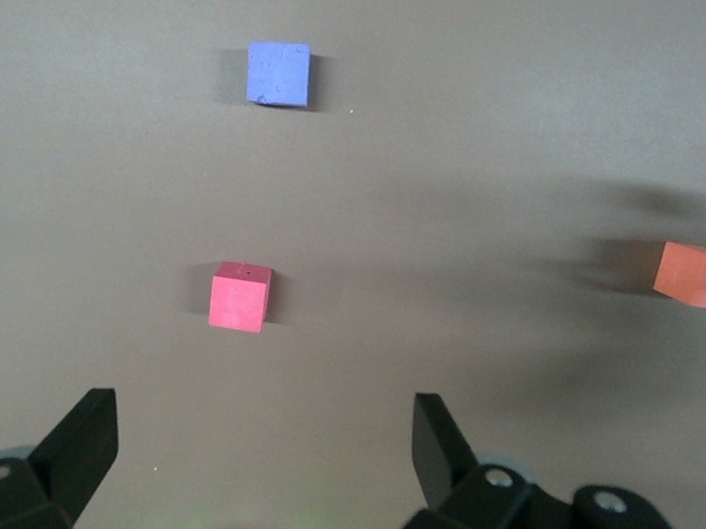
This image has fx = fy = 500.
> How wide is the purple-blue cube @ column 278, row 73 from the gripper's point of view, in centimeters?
6.4 cm, roughly.
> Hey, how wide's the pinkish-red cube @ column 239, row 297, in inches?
Just about 2.5 in.
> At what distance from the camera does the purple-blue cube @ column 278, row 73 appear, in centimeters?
Maybe 50.6 cm.
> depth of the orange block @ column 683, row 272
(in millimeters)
550 mm, roughly.
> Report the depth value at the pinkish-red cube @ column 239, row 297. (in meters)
Around 0.556 m.
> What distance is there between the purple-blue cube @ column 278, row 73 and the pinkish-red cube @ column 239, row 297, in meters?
Estimated: 0.242 m.
